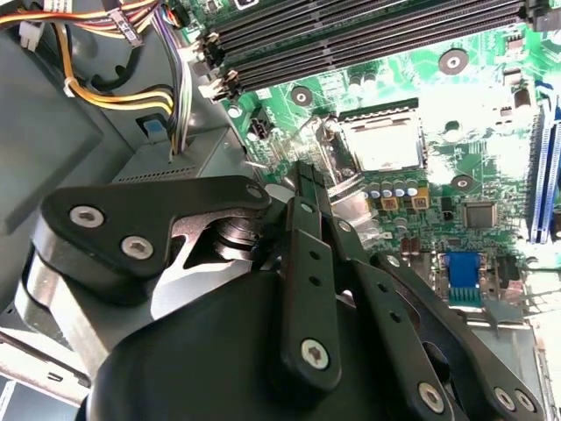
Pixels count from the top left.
As far as I can tell, point (216, 266) is 11 centimetres from the camera.
The vector from point (103, 190) to point (353, 178) has a length of 16 centimetres.
Of point (103, 190) and point (443, 80), nearest the camera position is point (103, 190).
Of point (510, 30) and point (181, 216), the more distant from the viewpoint is point (510, 30).
Weighing point (353, 178) against point (209, 17) for camera distance, the nearer is point (209, 17).
